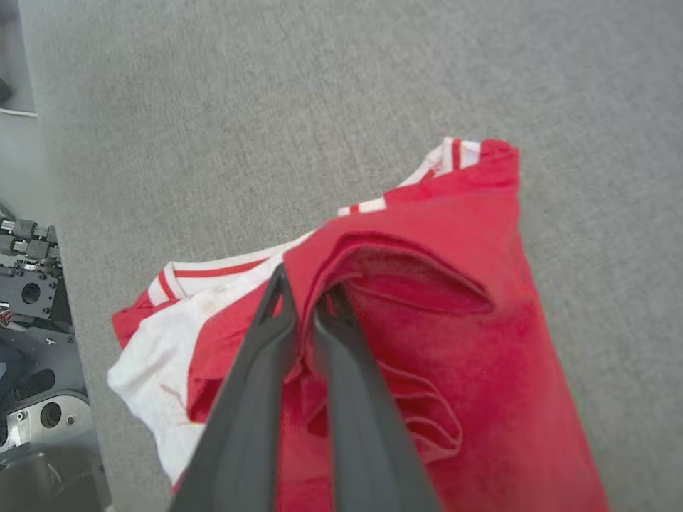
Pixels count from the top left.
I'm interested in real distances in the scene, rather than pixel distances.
Operator: How far is point (40, 388) away from point (171, 109)? Answer in a sentence.
Robot: My estimate is 0.411 m.
Operator: closer one? point (548, 315) / point (159, 144)
Answer in a sentence.
Robot: That would be point (548, 315).
Operator: Taking 0.09 m as the threshold, is point (536, 189) beyond it from the camera? True or false?
Robot: True.
Operator: For the log: distance between point (536, 189) and point (159, 144)? Tell me briefly.
Robot: Just about 0.183 m.
